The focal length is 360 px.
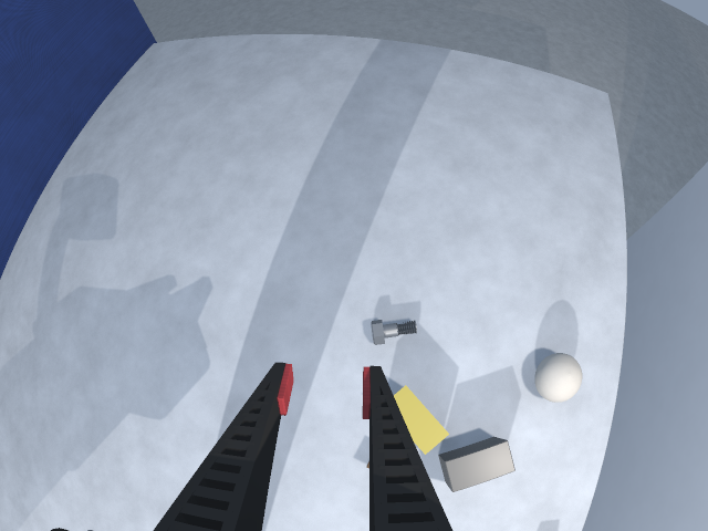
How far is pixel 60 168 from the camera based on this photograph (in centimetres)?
62.1

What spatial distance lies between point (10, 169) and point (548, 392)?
101.0 centimetres

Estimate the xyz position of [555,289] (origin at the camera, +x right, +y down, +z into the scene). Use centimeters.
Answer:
(25.8, 3.0, 41.2)

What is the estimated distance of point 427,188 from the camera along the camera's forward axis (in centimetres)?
48.6

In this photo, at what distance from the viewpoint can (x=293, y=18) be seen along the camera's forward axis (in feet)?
7.043

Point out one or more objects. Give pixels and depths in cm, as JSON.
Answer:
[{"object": "bolt", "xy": [391, 330], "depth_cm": 39.8}, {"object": "block", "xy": [419, 420], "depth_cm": 33.2}, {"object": "ball", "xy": [558, 377], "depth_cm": 32.4}]

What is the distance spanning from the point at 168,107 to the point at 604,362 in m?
0.867

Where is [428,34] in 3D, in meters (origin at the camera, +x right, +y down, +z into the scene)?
(0.466, -1.441, 1.912)

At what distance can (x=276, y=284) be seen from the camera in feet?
1.493

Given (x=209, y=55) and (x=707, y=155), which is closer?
(x=209, y=55)

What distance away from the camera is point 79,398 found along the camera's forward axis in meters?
0.418

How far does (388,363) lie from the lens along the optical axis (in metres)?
0.404

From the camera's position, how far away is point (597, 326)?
0.387 m

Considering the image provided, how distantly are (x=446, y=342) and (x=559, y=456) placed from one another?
0.660 ft

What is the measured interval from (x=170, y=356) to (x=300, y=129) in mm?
395

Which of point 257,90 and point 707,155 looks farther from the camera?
point 707,155

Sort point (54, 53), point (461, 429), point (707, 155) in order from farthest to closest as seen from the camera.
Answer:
point (707, 155) → point (54, 53) → point (461, 429)

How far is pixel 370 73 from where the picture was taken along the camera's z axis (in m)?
0.593
